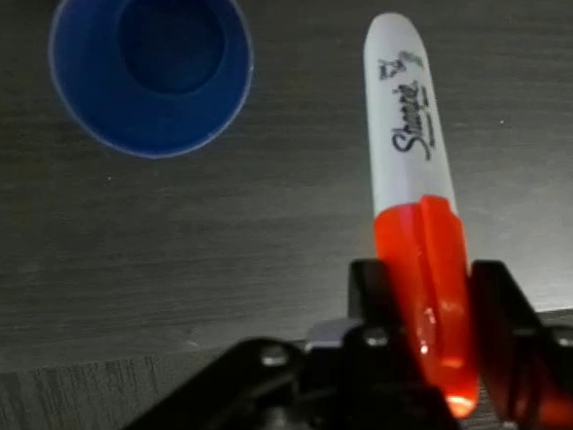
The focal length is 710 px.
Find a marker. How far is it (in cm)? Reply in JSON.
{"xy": [420, 245], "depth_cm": 16.7}
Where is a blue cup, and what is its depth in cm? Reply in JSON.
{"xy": [148, 48], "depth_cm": 34.2}
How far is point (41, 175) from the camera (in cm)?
36.0
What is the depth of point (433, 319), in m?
0.156
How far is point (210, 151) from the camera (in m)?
0.364
